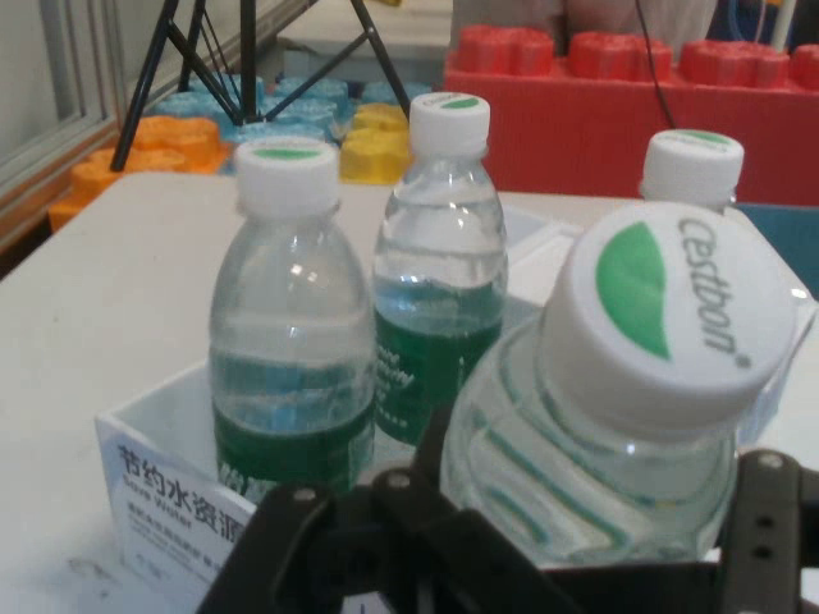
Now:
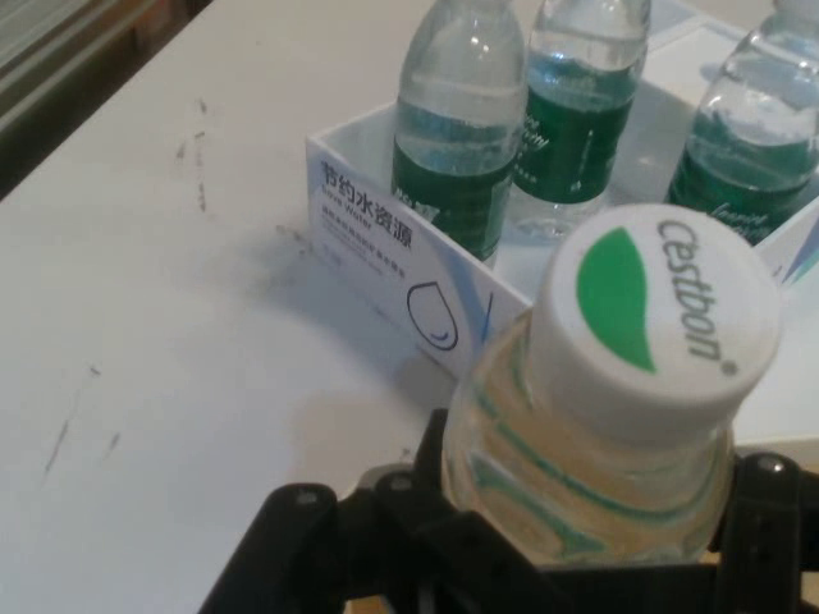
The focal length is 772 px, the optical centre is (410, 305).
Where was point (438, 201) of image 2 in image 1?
[278, 472]
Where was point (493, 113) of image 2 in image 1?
[335, 353]
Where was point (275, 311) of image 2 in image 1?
out of view
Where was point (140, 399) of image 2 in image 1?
out of view
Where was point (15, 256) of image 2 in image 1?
out of view
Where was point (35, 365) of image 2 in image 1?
out of view
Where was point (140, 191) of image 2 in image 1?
out of view
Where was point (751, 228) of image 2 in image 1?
hidden
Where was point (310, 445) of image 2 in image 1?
out of view
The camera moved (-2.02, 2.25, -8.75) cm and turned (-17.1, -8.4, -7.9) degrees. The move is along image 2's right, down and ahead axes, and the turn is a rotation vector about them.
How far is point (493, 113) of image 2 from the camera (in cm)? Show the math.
Match in image 1: (335, 353)
Lens distortion: small
With the camera's turn undone = (335, 353) rotated by (17.1, 8.4, 7.9) degrees = (459, 116)
Shift in x = 459 - 493 = -34 px
Pixels from centre = 459 - 410 = 49 px
Depth = (focal length × move right - pixels from centre × move ahead) / shift = (772 × (-2.02) - 49 × (-8.75)) / (-34) = (-1559.44 - (-428.75)) / (-34) = -1130.69 / (-34) = 33.3 cm
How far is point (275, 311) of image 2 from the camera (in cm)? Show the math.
Match in image 1: out of view, so can't triangulate
Depth by eye ≈ 41.5 cm
